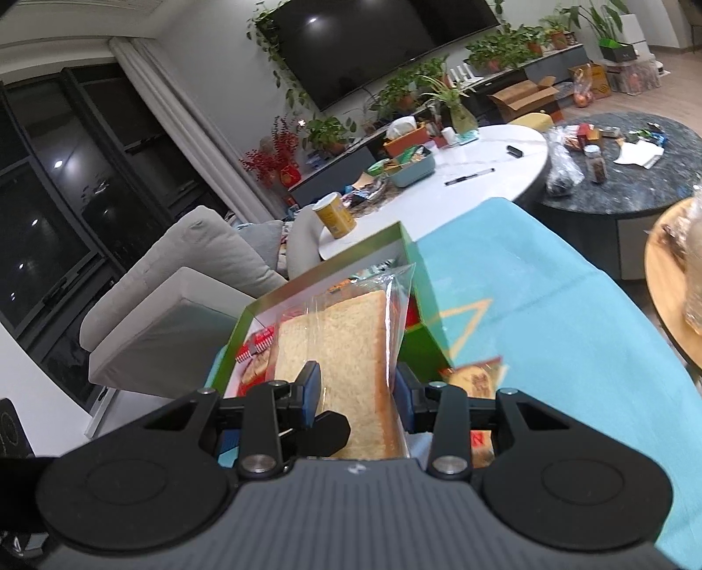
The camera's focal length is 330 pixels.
Estimate how far the blue cloth located at (549, 307) lies from the point at (463, 26) in the physical scene.
Answer: 248.8 centimeters
For this image, determine the depth of the blue cloth located at (549, 307).
Answer: 25.7 centimeters
For the green box located at (421, 307) and the point at (452, 163), whose distance to the camera is larger?
Answer: the point at (452, 163)
From where the camera sits, does the point at (150, 361) lie nearer than the point at (496, 144)? Yes or no?
Answer: yes
